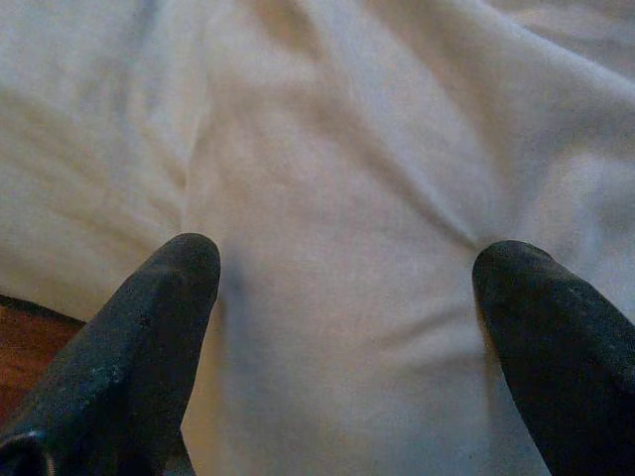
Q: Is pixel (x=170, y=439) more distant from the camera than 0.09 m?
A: no
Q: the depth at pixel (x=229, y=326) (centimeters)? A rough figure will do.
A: 11 cm
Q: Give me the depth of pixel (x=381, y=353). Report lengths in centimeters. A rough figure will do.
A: 10 cm
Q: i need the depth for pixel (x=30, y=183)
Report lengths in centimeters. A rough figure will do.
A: 16 cm
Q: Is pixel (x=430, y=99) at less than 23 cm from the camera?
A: yes
